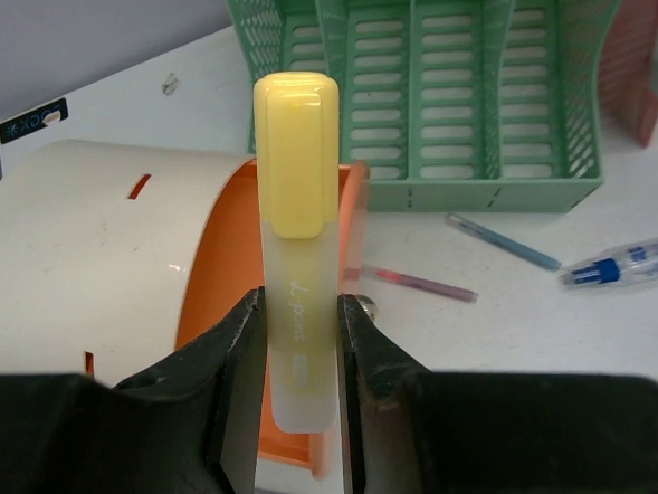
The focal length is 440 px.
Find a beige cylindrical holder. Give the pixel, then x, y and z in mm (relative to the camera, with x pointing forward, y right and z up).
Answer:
(95,262), at (254, -137, -9)

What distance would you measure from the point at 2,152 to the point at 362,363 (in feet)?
2.347

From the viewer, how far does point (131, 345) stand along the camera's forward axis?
0.242 metres

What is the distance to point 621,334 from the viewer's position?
425mm

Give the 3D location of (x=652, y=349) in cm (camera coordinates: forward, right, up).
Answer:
(41.7, 30.8, -9.7)

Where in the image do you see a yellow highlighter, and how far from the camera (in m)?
(296, 171), 0.125 m

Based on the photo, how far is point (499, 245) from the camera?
18.08 inches

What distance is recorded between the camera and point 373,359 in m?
0.088

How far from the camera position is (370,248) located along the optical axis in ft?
1.592

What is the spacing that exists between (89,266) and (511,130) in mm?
435

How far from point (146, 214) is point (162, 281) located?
0.045m

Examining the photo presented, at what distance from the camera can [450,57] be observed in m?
0.514

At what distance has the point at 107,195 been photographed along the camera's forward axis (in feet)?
0.892

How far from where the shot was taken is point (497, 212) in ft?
1.542

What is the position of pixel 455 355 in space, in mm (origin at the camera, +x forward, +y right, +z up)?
(447, 128, -111)

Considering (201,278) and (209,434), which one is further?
(201,278)

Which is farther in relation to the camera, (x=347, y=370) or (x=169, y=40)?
(x=169, y=40)

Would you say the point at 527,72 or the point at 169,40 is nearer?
the point at 527,72

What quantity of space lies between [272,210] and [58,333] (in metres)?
0.200
